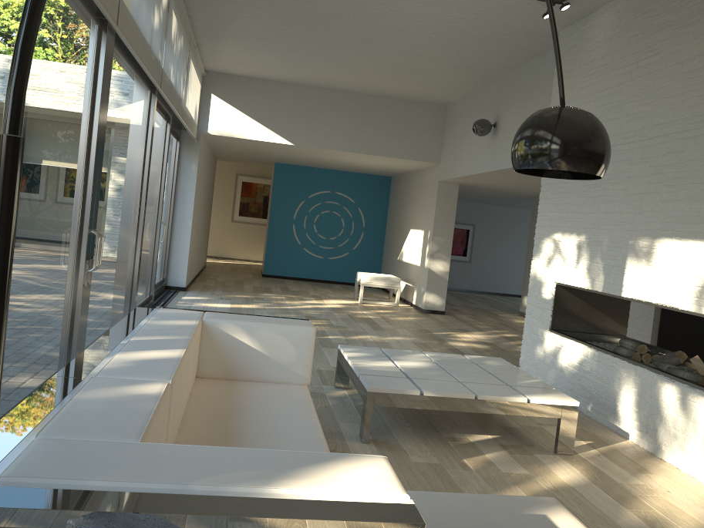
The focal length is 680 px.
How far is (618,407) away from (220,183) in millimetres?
13413

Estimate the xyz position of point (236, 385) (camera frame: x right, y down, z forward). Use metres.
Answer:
(-0.53, 0.55, 3.15)

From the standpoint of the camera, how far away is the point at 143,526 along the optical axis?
115cm

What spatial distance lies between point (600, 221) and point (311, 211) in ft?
28.3

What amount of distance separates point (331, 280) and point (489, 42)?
7.44 m

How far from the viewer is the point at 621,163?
4730mm

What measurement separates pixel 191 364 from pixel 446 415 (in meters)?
2.22

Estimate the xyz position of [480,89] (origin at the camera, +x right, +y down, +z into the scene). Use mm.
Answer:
(1597, -2175, 8472)

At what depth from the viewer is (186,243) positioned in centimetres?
948

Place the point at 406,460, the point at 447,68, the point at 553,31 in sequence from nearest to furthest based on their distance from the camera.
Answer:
the point at 553,31 < the point at 406,460 < the point at 447,68

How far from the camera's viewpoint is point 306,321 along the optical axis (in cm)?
343

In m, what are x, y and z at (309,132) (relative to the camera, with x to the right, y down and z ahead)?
(-0.60, -1.86, 9.62)

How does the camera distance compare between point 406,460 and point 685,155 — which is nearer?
point 406,460

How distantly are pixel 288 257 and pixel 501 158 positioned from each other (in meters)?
6.42

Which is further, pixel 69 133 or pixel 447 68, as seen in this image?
pixel 447 68

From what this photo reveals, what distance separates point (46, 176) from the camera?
118 inches

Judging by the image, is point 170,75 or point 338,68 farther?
point 338,68

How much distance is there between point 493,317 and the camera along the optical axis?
10.5 metres

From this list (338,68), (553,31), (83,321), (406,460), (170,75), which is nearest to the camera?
(553,31)

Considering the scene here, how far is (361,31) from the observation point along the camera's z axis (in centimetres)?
662

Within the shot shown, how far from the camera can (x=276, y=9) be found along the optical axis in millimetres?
6237

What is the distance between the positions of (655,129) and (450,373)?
2043 millimetres

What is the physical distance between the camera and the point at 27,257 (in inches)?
112
